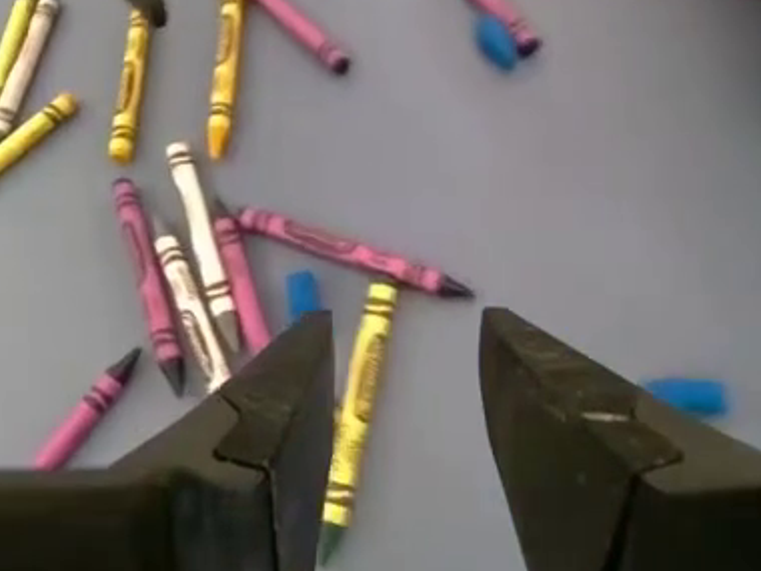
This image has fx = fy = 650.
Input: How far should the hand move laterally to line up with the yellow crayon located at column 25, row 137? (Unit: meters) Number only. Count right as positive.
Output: -0.150
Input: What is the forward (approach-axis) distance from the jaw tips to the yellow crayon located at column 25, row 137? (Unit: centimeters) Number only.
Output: 18.0
